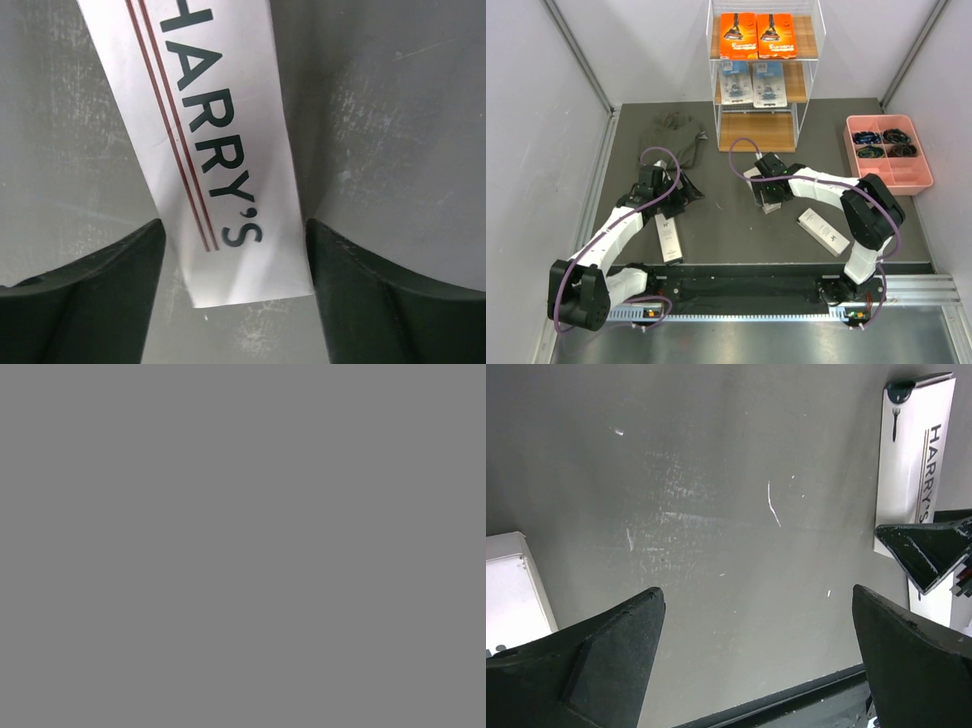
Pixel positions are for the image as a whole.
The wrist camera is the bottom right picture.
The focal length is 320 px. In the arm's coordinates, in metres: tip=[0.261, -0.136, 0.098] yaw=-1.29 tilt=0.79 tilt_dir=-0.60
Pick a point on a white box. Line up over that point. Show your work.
White box: at (915, 445)
Going straight down, the gripper lands at: (678, 541)
Offset right in the picture ≈ 0.208 m
Offset up in the picture ≈ 0.050 m
Picture right, in the arm's axes = (cos(yaw), sin(yaw)) = (cos(-1.29), sin(-1.29)) = (0.277, -0.961)
Picture up, in the arm's axes = (-sin(yaw), cos(yaw)) = (0.961, 0.277)
Move = offset right × picture right + offset up × picture up = 0.208 × (0.277, -0.961) + 0.050 × (0.961, 0.277) = (0.106, -0.186) m
New position = tip + move = (0.261, -0.136) + (0.106, -0.186) = (0.367, -0.322) m
Length of the move = √(0.106² + (-0.186)²) = 0.214 m
Already lined up (within 0.02 m)? 0.214 ≥ 0.02, so no
